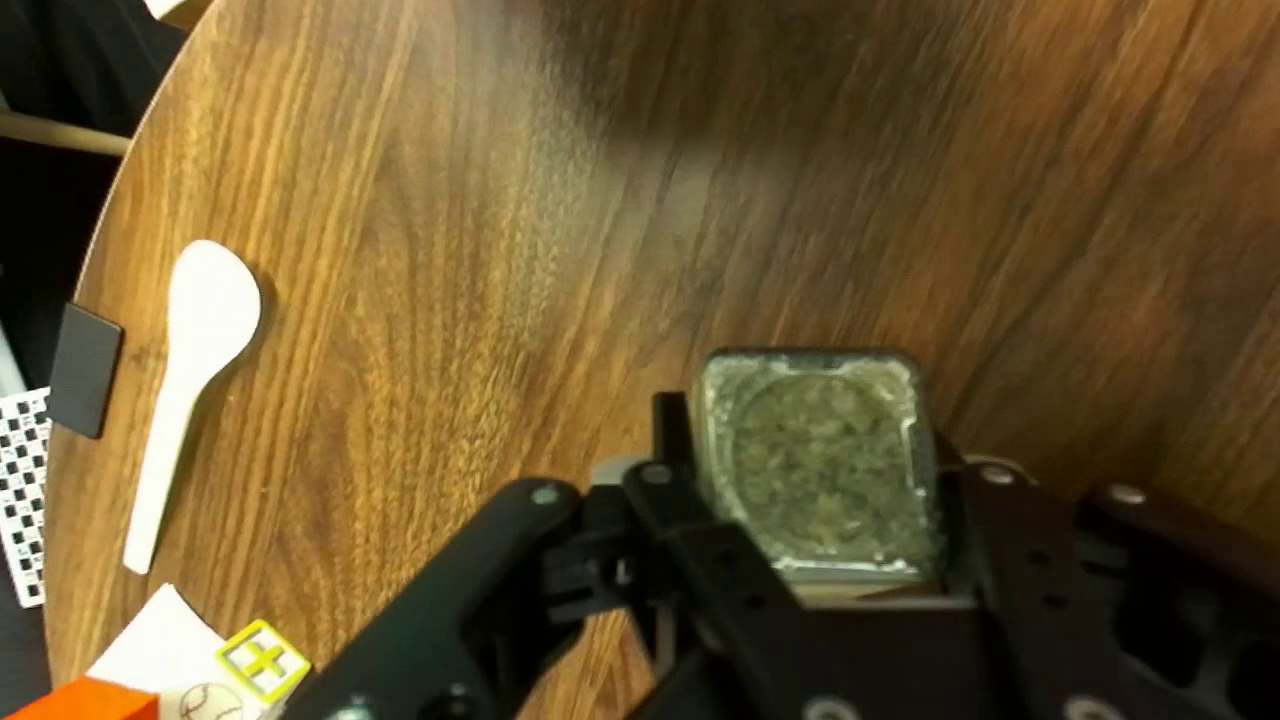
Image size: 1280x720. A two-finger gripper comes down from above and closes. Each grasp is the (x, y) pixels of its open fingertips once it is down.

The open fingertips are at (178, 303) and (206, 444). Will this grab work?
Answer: No

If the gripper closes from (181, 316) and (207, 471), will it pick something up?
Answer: No

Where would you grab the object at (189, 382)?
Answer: [[151, 387], [231, 421]]

